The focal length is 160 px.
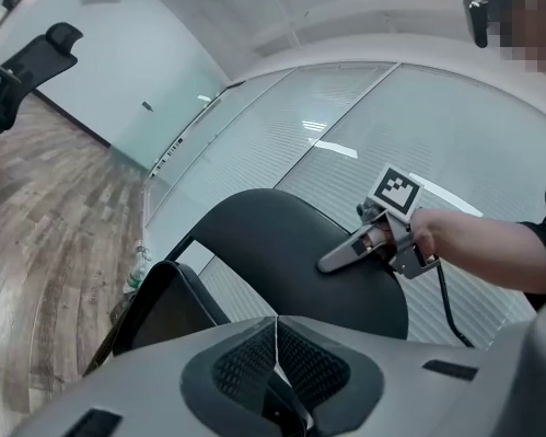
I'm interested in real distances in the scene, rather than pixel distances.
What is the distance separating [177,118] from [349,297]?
3642 millimetres

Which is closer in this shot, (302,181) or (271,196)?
(271,196)

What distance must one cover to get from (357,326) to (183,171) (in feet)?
5.740

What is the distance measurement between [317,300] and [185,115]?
11.935 feet

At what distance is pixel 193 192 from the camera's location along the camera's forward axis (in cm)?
114.1

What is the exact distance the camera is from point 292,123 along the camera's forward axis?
0.944 meters

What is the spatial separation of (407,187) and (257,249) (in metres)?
0.255

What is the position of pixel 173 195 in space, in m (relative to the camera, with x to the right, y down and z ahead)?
(-0.876, -0.216, 1.339)

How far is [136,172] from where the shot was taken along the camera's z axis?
2.419 m

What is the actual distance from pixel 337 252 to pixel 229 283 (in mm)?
546

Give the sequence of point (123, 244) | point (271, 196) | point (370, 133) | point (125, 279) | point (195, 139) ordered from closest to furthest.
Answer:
point (271, 196), point (370, 133), point (125, 279), point (123, 244), point (195, 139)

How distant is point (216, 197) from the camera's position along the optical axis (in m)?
0.933

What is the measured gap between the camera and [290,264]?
0.261 metres

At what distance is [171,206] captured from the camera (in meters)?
1.253

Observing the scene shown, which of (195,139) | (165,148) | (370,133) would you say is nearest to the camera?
(370,133)

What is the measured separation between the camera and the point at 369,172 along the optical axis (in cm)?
55.4

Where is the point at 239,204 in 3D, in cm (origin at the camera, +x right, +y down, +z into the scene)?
(-6.9, -3.0, 33.6)

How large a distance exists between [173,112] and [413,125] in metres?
3.453

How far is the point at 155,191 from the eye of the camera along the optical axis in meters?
1.761

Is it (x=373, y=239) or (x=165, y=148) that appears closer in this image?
(x=373, y=239)

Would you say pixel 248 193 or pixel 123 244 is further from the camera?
pixel 123 244

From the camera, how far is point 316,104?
94.0cm

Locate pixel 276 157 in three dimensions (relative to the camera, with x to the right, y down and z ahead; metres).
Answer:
(0.017, -0.318, 0.838)
